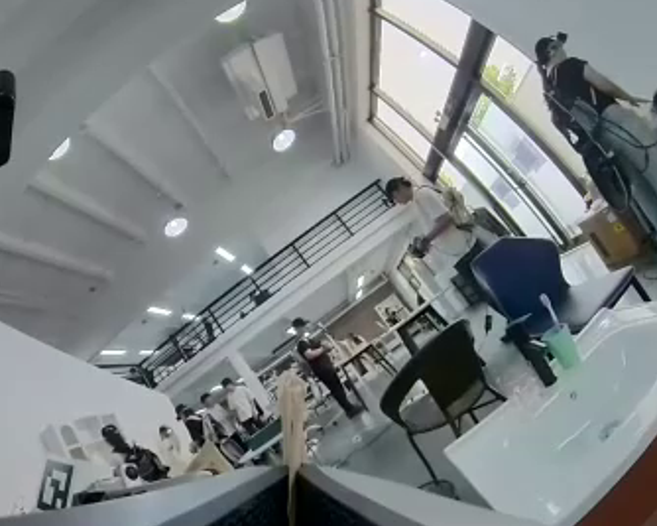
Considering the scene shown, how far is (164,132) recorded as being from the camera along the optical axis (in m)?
5.000

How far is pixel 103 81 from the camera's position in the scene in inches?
102.85

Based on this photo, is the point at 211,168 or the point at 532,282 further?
the point at 211,168

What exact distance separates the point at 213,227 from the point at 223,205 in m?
0.557

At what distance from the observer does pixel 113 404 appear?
3.150 metres

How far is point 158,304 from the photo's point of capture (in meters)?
6.916

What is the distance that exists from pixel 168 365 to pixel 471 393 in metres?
7.693

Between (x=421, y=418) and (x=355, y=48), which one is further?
(x=355, y=48)

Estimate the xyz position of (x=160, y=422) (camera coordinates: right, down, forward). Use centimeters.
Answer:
(-264.9, 243.4, 378.4)

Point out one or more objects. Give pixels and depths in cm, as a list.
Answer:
- green cup (563, 347): 58.6 cm

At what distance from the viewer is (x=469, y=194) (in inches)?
195.40

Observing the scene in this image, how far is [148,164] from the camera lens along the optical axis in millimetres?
5228

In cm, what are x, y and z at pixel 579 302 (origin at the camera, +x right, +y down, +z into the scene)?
(98.0, 11.3, 98.0)

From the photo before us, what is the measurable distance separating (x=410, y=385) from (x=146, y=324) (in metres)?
7.863

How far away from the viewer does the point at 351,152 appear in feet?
23.173

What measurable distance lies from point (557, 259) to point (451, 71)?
3.585 metres

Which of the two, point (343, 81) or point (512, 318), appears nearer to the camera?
point (512, 318)

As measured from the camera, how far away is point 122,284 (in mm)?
6470
